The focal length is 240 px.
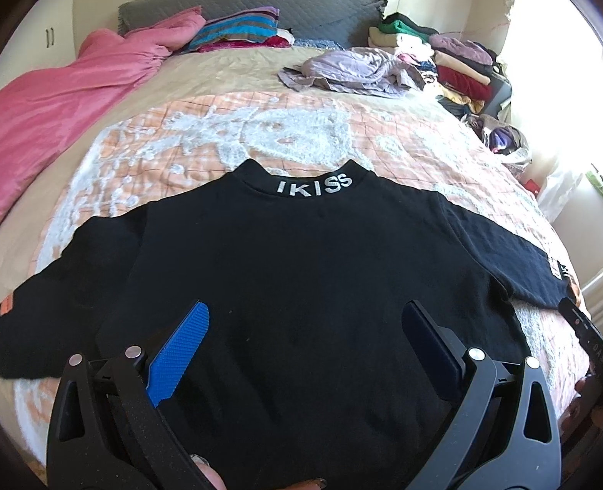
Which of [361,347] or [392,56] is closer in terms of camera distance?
[361,347]

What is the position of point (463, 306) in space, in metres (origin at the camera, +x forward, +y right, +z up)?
(0.189, 0.160, -0.062)

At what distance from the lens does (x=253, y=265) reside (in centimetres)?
19.5

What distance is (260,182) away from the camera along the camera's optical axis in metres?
0.247

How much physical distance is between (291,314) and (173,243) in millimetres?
123

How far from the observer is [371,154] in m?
0.348

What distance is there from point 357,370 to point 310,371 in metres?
0.035

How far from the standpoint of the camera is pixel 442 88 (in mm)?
1105

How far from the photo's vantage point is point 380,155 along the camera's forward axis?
0.352 metres

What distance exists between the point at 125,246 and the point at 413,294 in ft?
0.899

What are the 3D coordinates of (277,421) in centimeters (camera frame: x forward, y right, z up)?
(12.3, -1.6, -11.5)

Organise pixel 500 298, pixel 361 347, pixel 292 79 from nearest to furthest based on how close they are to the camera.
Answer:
pixel 361 347 < pixel 500 298 < pixel 292 79

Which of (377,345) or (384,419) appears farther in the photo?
(377,345)

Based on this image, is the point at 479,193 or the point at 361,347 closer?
the point at 361,347

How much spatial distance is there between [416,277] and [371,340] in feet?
0.260

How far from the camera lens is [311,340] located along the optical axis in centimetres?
16.4

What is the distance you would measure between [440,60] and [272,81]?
4.369 feet

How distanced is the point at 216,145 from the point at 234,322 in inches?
10.46

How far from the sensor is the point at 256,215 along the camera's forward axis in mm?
226

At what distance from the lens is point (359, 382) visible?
0.146 m

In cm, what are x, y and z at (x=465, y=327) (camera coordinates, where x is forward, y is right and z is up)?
(17.6, 15.6, -8.0)

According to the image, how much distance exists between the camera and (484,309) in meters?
0.186

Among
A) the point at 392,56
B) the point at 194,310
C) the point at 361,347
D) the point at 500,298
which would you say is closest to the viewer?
the point at 194,310
